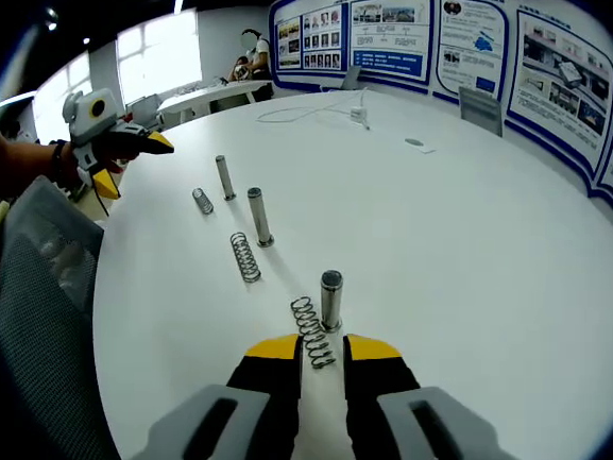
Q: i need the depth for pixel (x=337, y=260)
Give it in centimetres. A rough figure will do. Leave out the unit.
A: 19
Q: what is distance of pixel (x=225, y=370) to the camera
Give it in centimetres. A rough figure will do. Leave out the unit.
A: 13
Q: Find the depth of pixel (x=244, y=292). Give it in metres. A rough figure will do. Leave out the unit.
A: 0.17
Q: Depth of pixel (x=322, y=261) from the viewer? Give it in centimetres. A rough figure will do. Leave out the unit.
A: 19
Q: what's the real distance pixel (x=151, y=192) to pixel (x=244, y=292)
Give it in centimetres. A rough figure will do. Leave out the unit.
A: 28
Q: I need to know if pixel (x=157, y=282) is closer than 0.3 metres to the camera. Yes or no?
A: yes
